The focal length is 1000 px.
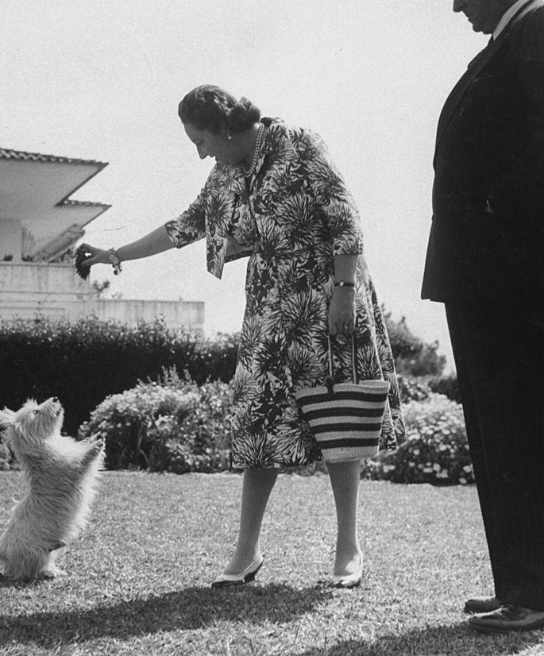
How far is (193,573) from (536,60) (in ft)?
8.82

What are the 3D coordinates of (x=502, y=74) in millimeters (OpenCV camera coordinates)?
(737, -812, 3201)

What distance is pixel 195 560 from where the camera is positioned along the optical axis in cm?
494

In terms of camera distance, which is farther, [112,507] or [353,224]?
[112,507]

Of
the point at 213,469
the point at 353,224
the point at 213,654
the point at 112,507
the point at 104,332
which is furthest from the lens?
the point at 104,332

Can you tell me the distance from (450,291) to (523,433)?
52 centimetres

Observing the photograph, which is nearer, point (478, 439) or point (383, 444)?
point (478, 439)

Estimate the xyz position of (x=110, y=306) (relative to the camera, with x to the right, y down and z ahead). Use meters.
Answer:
(-3.11, -0.41, 19.37)

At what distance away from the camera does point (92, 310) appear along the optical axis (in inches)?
762

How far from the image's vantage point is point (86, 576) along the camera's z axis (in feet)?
14.7

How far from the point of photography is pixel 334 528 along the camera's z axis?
632 cm

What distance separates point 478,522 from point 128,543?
299 cm

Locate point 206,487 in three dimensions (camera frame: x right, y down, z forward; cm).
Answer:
(-62, 151, 955)

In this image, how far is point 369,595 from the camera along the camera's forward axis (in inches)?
157

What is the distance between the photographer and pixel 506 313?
10.6 feet

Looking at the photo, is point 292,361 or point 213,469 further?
point 213,469

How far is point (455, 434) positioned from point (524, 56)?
384 inches

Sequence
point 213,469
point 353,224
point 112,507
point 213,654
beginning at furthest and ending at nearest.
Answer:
point 213,469 > point 112,507 > point 353,224 > point 213,654

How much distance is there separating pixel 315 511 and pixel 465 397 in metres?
4.16

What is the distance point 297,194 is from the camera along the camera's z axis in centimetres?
421

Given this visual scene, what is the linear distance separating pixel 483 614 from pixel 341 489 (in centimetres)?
104

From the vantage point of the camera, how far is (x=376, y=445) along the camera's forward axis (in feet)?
13.8

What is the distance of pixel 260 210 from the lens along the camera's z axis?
4.23 metres
